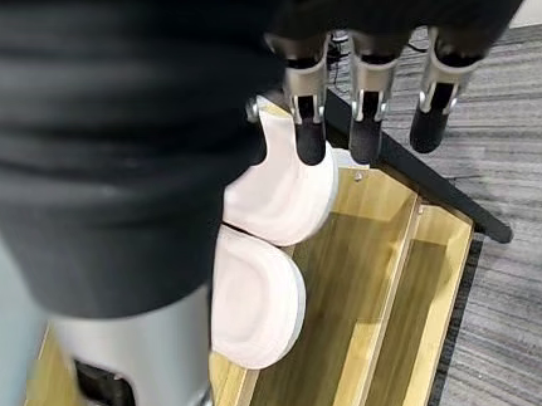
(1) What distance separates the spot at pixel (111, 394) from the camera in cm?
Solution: 6.2 cm
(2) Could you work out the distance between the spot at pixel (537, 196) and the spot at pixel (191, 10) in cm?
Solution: 70.7 cm
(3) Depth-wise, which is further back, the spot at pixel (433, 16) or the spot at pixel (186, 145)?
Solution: the spot at pixel (433, 16)
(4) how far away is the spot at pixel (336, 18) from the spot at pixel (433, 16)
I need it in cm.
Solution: 2.0 cm
